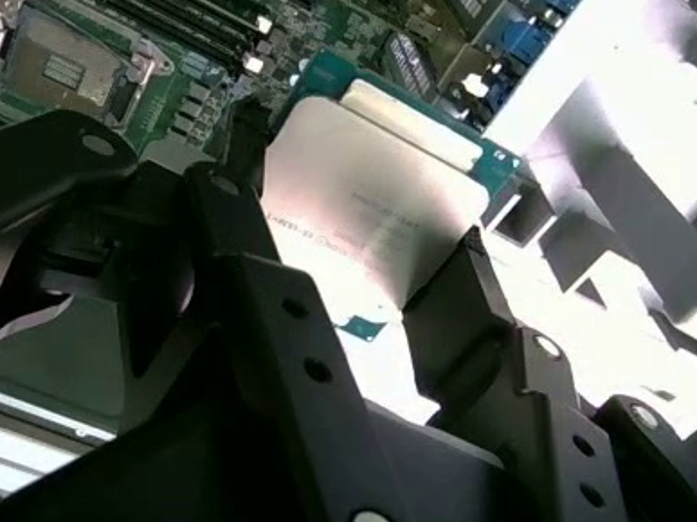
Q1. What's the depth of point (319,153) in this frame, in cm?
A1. 14.6 centimetres

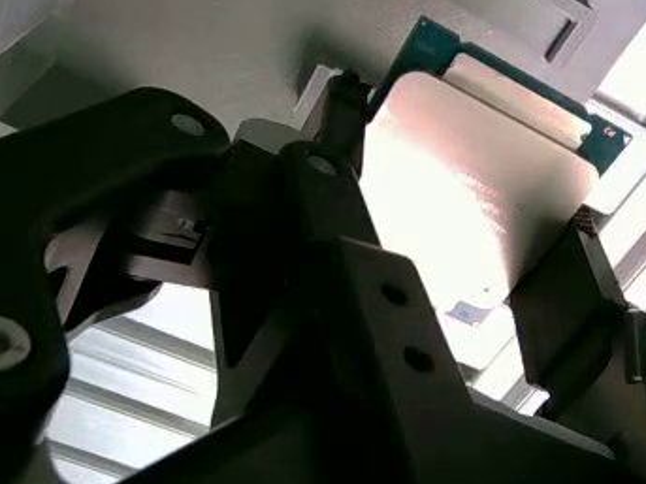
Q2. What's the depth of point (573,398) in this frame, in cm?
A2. 11.9 centimetres

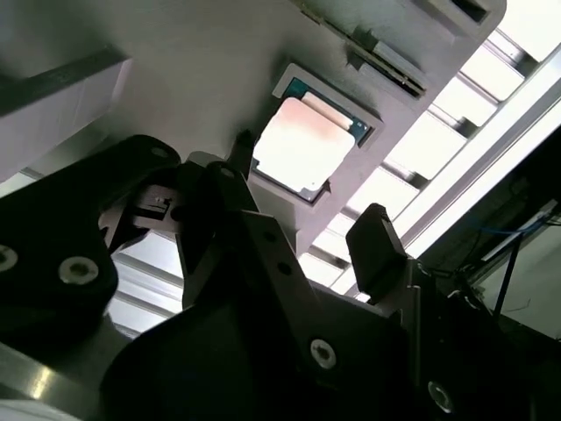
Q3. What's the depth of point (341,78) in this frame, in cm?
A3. 17.4 centimetres

